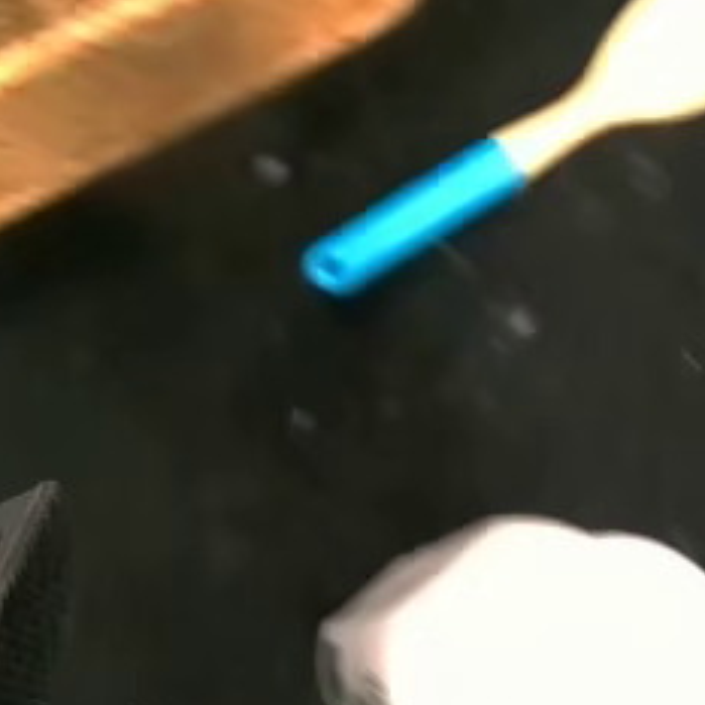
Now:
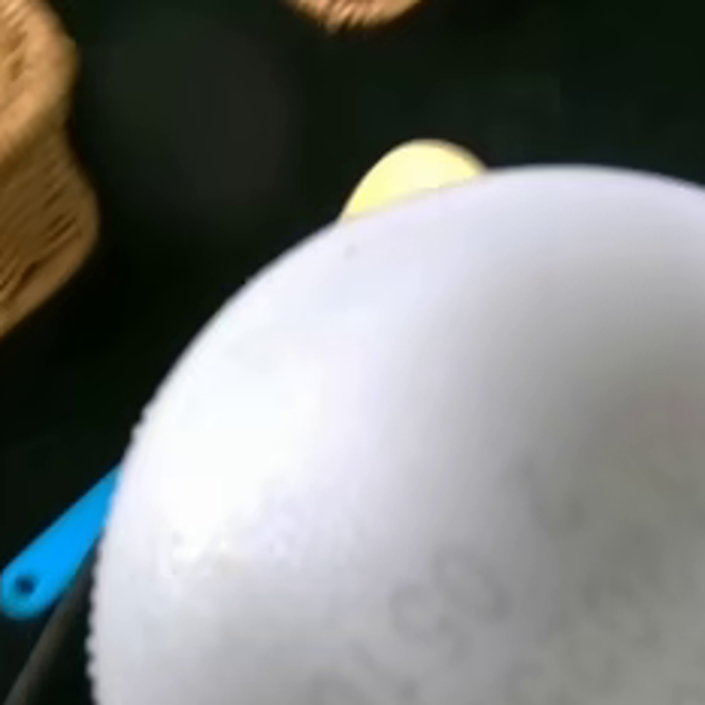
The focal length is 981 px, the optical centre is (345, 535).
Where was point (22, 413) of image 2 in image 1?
[333, 132]
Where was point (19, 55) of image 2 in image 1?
out of view
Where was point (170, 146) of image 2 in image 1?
out of view
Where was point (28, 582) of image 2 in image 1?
[335, 263]
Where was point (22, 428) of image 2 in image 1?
[331, 145]
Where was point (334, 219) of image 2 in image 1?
[618, 28]
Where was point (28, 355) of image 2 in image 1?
[345, 83]
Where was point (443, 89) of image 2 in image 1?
out of view
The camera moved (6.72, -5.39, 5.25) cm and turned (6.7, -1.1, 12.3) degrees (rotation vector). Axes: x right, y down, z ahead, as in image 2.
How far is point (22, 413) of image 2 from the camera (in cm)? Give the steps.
Match in image 1: (333, 132)
Lens distortion: small
With the camera's turn undone = (333, 132) rotated by (-6.7, 1.1, -12.3) degrees = (282, 269)
Disparity in x = 282 - 22 = 260 px
Pixels from centre = 282 - 345 = -63 px
Depth = (focal length · move right - pixels from centre · move ahead) / disparity = (981 · 6.72 - (-63) · 5.25) / 260 = (6592.32 - (-330.75)) / 260 = 6923.07 / 260 = 26.6 cm
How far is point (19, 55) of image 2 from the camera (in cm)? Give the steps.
Match in image 1: out of view, so can't triangulate
Depth by eye ≈ 22.4 cm
